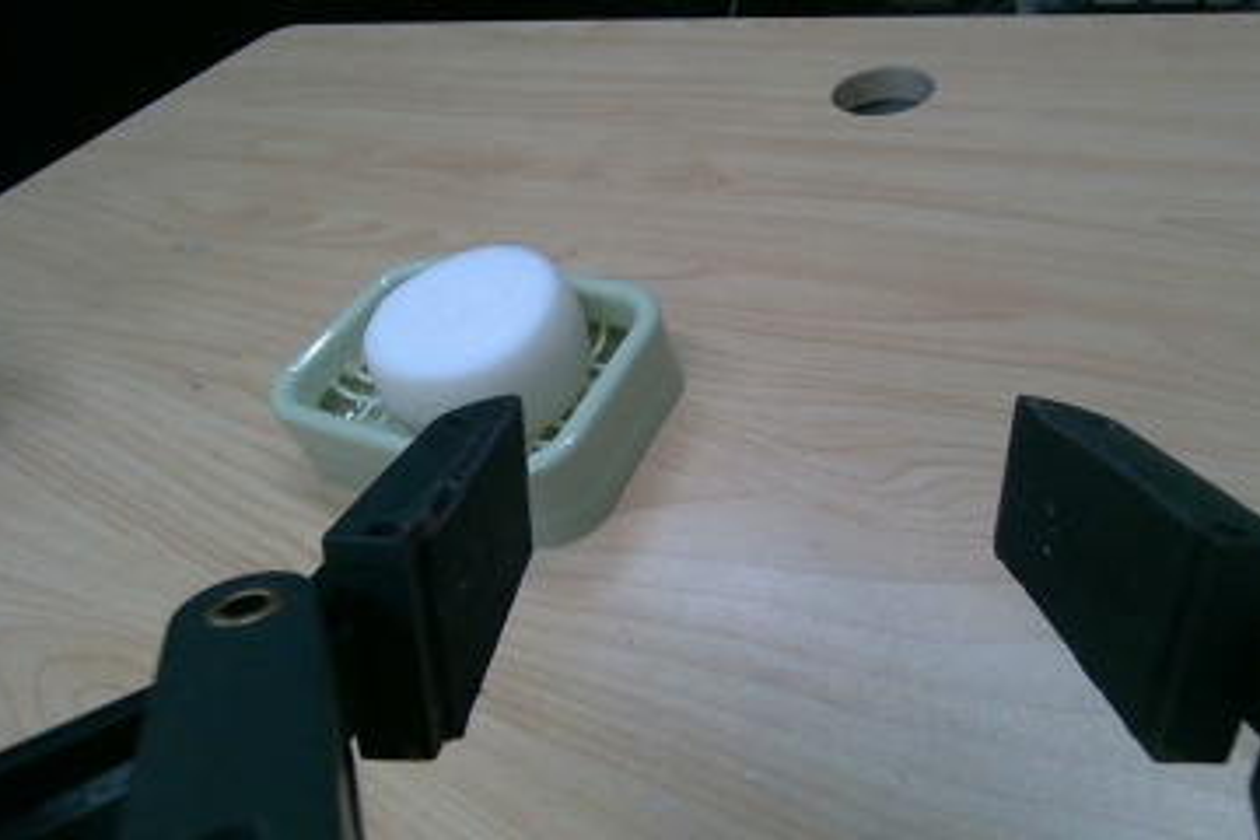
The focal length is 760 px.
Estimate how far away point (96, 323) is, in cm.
37.3
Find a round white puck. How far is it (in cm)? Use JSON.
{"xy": [477, 330], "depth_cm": 22.0}
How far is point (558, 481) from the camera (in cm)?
21.2
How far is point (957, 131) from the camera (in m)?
0.338
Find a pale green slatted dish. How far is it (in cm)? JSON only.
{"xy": [638, 411], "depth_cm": 23.7}
